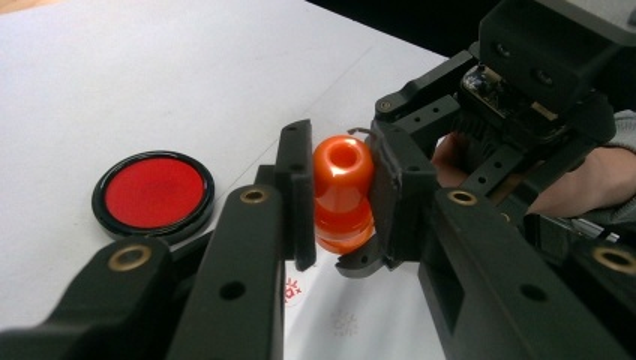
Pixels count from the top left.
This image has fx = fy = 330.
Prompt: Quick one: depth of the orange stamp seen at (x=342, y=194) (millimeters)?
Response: Approx. 97 millimeters

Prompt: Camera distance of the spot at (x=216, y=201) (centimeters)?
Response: Approx. 21.7 centimeters

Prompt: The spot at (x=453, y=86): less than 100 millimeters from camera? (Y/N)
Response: N

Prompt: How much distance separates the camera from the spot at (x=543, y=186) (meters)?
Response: Approx. 0.127 meters

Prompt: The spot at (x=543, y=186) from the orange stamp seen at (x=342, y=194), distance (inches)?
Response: Approx. 3.4 inches

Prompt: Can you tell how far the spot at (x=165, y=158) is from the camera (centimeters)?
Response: Approx. 21.7 centimeters

